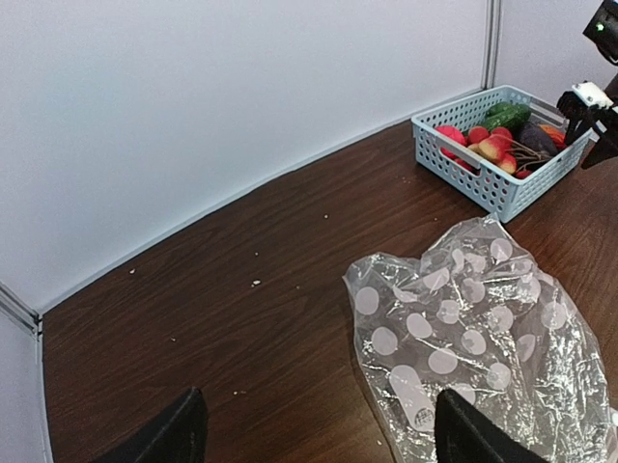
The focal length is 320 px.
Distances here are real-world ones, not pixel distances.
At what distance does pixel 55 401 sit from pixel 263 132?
0.519 metres

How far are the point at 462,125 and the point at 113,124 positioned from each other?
571 mm

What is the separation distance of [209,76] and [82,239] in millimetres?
321

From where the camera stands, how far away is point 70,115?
0.324 metres

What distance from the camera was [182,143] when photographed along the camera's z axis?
0.445 m

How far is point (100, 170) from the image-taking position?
15.45 inches

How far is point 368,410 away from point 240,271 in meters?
0.236

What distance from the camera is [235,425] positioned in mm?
280

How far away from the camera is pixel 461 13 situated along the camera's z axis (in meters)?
0.564

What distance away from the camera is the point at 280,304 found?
37.3 cm

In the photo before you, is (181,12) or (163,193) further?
(163,193)

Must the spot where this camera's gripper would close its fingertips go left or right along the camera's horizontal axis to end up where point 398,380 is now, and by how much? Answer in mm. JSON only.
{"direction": "right", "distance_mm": 71}

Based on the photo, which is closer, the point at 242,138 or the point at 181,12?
the point at 181,12

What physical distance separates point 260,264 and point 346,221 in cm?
13.2

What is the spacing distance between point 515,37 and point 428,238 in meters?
0.643

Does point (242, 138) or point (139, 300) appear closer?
point (139, 300)

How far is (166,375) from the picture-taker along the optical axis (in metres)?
0.325

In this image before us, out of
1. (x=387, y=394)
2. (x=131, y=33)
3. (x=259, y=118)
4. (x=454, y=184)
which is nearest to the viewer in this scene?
(x=387, y=394)

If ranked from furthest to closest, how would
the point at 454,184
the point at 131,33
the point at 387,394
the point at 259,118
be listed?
the point at 259,118, the point at 454,184, the point at 131,33, the point at 387,394

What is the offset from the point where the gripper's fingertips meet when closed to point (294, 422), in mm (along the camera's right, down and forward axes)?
(-22, 120, 185)

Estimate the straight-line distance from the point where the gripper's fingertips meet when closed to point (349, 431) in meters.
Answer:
0.213

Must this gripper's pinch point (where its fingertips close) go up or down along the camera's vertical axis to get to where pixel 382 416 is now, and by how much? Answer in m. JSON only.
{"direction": "down", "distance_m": 0.101}

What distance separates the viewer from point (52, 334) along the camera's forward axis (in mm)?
381

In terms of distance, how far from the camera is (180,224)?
51.0 centimetres

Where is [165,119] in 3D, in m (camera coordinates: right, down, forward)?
(-0.218, -0.175, 0.410)

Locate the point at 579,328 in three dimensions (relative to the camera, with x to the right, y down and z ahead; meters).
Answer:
(0.236, 0.079, 0.220)

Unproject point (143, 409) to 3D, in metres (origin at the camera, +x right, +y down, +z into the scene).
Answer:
(-0.196, 0.190, 0.297)
